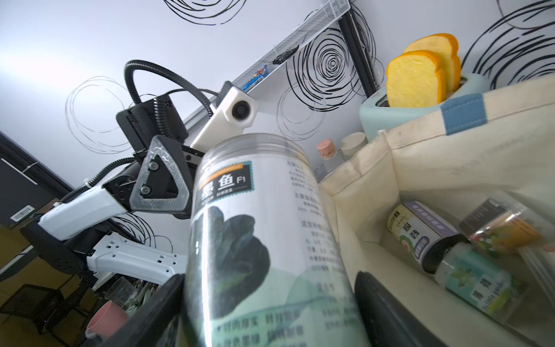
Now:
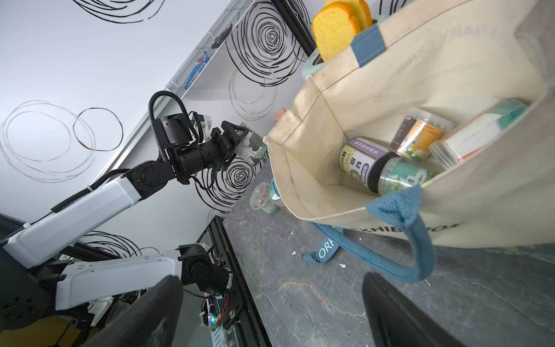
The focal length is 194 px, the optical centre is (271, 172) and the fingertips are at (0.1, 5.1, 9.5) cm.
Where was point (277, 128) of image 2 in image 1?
[332, 178]
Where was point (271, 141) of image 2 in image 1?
[322, 190]
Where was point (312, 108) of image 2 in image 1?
[377, 165]
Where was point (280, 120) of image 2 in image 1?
[336, 169]
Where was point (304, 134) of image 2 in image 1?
[359, 189]
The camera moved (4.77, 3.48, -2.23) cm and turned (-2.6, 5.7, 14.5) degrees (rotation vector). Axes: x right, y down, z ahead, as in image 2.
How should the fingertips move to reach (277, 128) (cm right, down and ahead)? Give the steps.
Match in image 1: (332, 178)
Lens distortion: small
With the camera's turn undone = (332, 178) rotated by (2.6, -5.7, -14.5) degrees = (310, 157)
Shift in x = 310 - 277 = 33 px
Pixels from centre = 310 - 271 = 39 px
Depth = (focal length × move right - pixels from centre × move ahead) / shift = (194 × 4.77 - 39 × (-2.23)) / 33 = (925.38 - (-86.97)) / 33 = 1012.35 / 33 = 30.7 cm
Right of the camera ≈ 1.0 cm
Down from the camera ≈ -6.5 cm
Offset = (right, down, depth) - fingertips = (1.0, -6.5, 30.7) - (0.1, 5.1, 9.5) = (0.9, -11.6, 21.2) cm
Between the fingers? no
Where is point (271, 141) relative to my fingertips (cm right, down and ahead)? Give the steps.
Match in image 1: (322, 190)
Lens distortion: small
With the camera's turn undone = (322, 190) rotated by (2.6, -5.7, -14.5) degrees = (304, 170)
Shift in x = 304 - 271 = 33 px
Pixels from centre = 304 - 271 = 33 px
Depth = (focal length × move right - pixels from centre × move ahead) / shift = (194 × 4.77 - 33 × (-2.23)) / 33 = (925.38 - (-73.59)) / 33 = 998.97 / 33 = 30.3 cm
Right of the camera ≈ 0.0 cm
Down from the camera ≈ -4.5 cm
Offset = (right, down, depth) - fingertips = (0.0, -4.5, 30.3) - (0.1, 5.1, 9.5) = (-0.1, -9.6, 20.8) cm
Between the fingers? no
